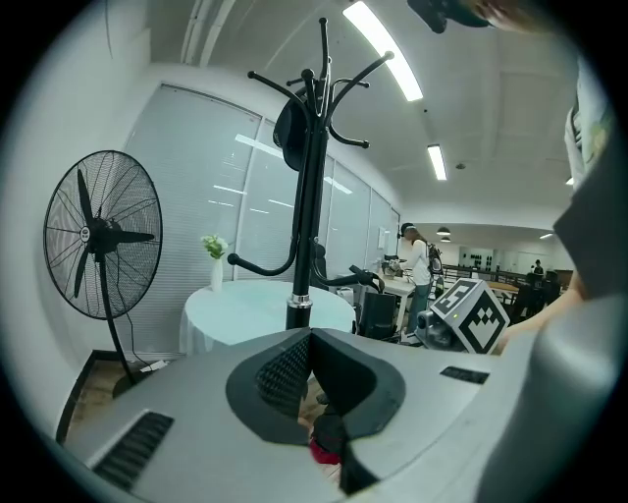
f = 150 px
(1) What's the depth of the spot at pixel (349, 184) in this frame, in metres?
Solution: 2.239
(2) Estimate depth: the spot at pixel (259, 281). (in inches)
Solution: 51.5
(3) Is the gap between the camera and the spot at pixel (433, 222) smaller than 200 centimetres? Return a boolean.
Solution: false
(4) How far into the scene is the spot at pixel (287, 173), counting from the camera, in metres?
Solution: 1.444
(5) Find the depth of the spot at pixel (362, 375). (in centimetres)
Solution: 5.7
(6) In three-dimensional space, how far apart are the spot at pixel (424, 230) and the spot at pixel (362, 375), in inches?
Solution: 209.0
